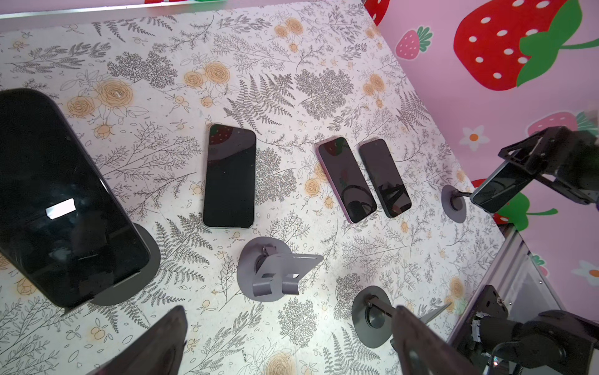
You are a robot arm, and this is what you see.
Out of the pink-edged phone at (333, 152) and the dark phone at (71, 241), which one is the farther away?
The pink-edged phone
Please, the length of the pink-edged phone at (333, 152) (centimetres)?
14.1 centimetres
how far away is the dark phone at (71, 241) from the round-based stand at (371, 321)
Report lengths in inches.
14.6 inches
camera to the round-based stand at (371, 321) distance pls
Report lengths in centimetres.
32.8 centimetres
